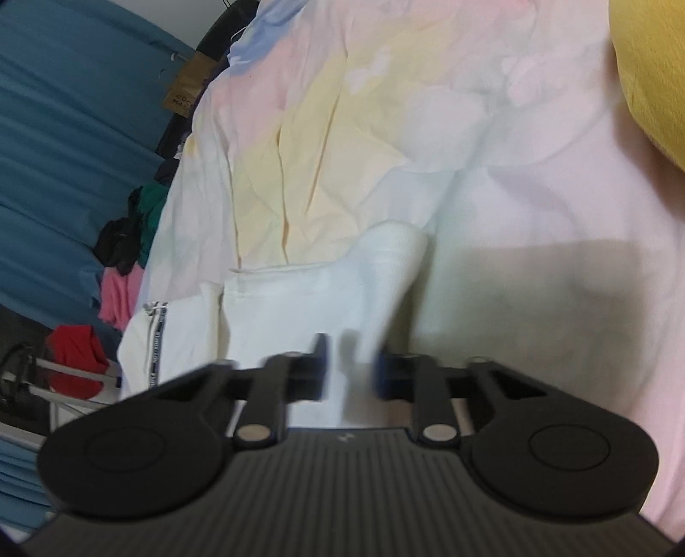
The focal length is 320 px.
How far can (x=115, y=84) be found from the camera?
114.2 centimetres

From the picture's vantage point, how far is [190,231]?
43.1 centimetres

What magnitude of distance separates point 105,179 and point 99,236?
0.969 ft

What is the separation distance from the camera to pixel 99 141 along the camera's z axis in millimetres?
1152

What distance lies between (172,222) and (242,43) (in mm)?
430

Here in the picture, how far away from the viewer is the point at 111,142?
1199 mm

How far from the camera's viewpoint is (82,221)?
114.1cm

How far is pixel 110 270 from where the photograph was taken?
116.2cm

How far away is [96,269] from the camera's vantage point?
1.200 m

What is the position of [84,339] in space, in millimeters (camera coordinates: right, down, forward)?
(-1152, 273, 1003)

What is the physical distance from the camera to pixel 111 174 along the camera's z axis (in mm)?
1227

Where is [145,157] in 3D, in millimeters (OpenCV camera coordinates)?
(-1087, -636, 1352)

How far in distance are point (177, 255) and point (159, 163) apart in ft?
4.421

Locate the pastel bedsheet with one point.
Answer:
(492,142)

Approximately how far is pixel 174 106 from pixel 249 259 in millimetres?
1388
